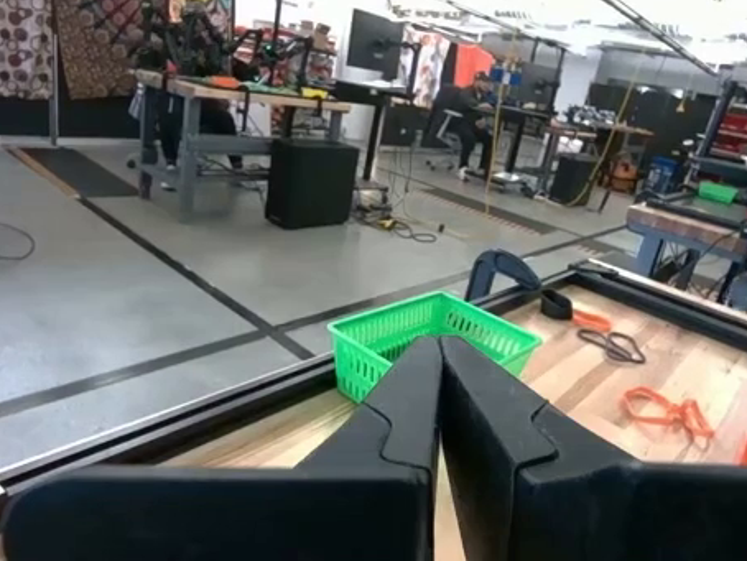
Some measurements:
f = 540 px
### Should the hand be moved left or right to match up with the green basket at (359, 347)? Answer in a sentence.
To center on the green basket at (359, 347), the arm must translate left.

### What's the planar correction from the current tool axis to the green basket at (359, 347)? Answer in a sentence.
In the end effector's frame, pointing the fingers straight at the green basket at (359, 347) calls for a shift of 35mm to the left and 129mm down.

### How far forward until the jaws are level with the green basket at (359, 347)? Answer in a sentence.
Projected onto the approach axis, the distance from the fingertips to the green basket at (359, 347) comes to 245mm.

